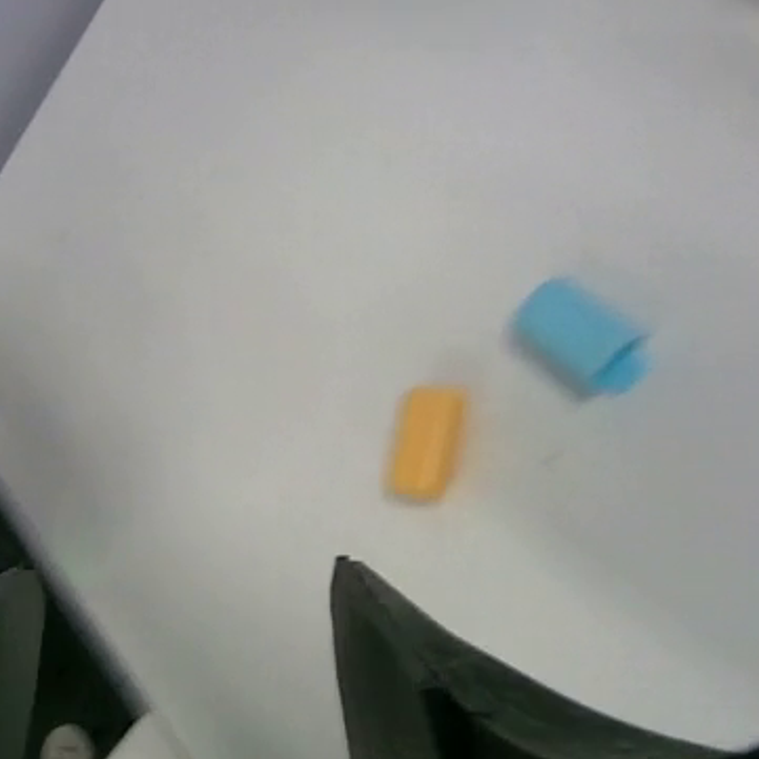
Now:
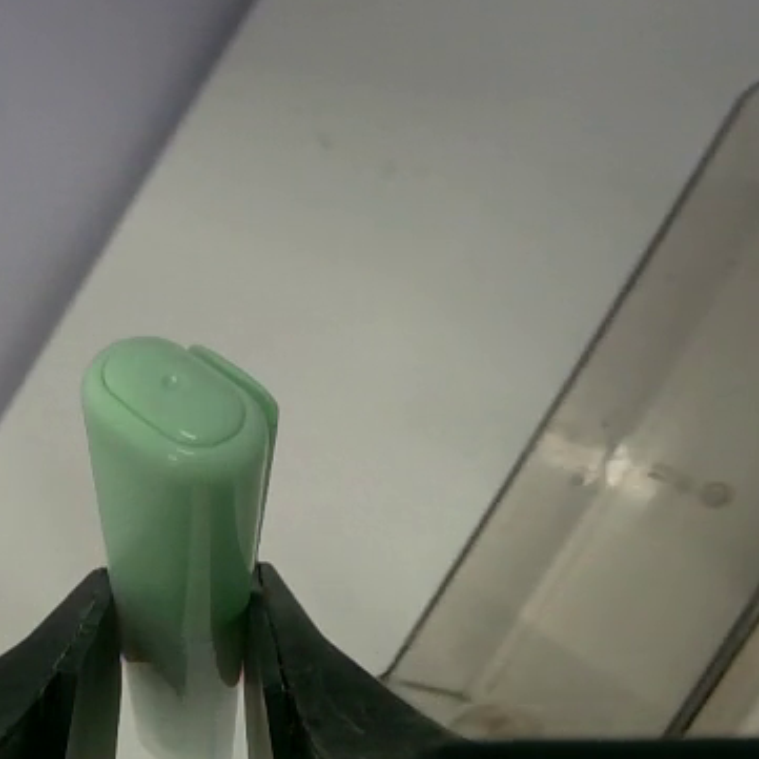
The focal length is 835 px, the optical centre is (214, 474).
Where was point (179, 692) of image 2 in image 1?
moved
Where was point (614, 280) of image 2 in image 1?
out of view
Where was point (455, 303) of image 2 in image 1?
out of view
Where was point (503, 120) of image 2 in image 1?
out of view
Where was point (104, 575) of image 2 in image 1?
on the gripper
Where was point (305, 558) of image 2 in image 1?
out of view
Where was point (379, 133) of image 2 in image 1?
out of view
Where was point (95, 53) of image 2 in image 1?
out of view
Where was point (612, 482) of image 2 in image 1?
out of view
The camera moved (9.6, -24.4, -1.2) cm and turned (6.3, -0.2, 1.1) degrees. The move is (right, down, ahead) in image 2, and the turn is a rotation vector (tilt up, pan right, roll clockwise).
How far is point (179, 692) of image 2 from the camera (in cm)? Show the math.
Match in image 1: it moved, so can't triangulate
Depth ≈ 13.9 cm
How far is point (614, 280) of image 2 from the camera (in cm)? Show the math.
Match in image 1: out of view, so can't triangulate
Depth ≈ 32.4 cm
